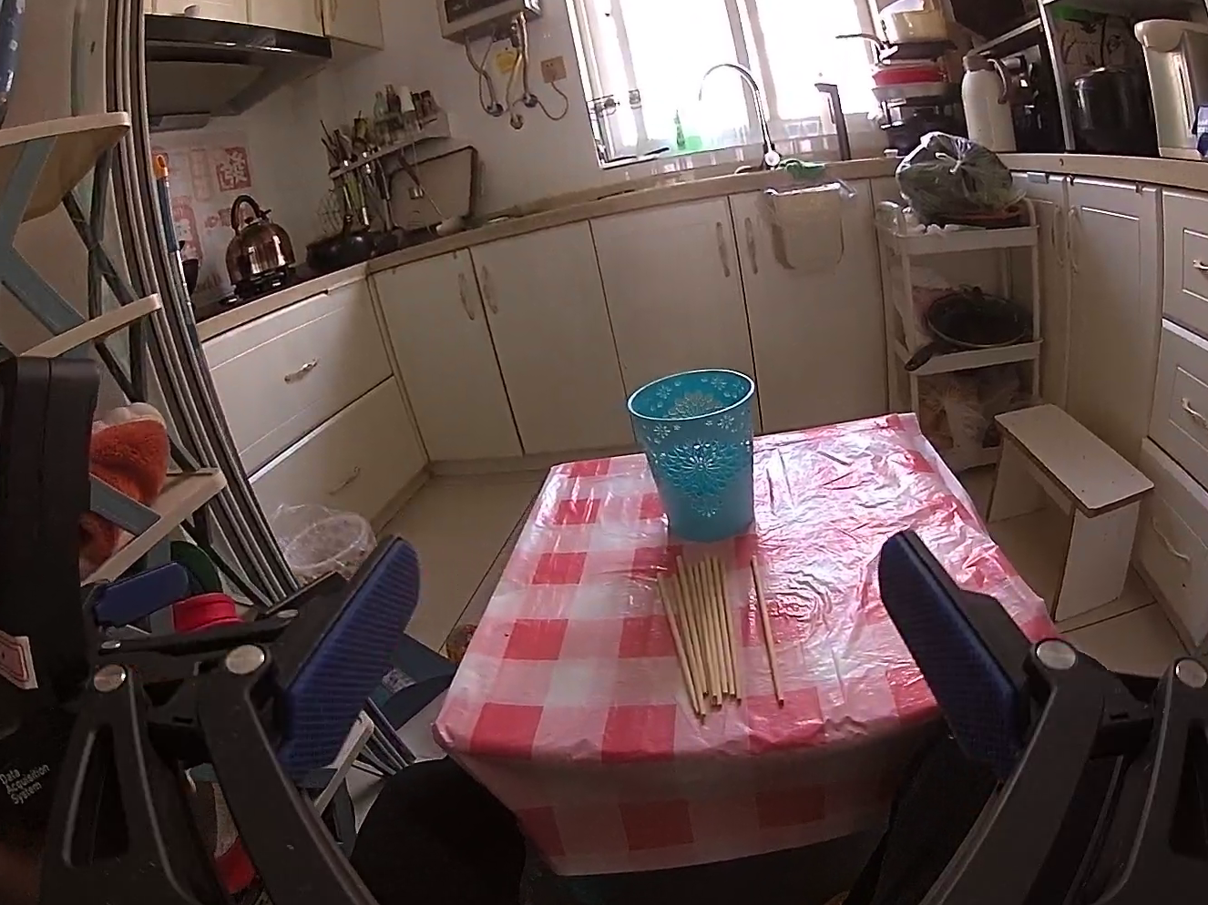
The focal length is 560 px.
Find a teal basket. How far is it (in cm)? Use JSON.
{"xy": [705, 479], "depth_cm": 57.3}
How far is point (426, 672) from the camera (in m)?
0.97
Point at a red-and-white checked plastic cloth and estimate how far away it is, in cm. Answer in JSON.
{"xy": [568, 713], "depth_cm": 39.4}
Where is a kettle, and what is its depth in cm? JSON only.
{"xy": [261, 249], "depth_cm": 138.7}
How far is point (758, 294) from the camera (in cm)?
143.7
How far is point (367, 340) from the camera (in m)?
1.58
